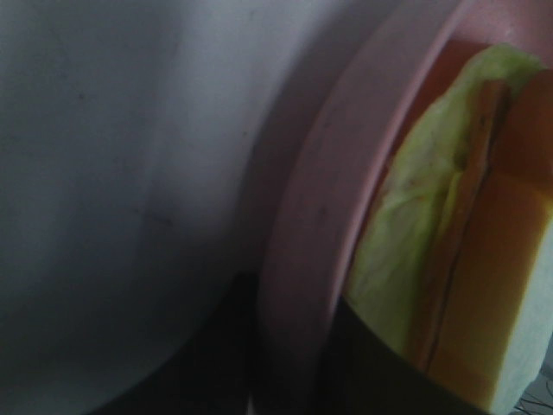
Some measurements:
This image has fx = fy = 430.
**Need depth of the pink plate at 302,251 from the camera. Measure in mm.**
81 millimetres

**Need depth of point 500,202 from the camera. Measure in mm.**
118 millimetres

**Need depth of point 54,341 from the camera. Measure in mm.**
92 millimetres

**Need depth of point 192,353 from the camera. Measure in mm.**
77 millimetres

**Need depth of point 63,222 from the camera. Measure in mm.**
88 millimetres

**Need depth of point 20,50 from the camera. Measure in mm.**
77 millimetres

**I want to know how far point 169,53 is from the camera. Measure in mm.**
97 millimetres

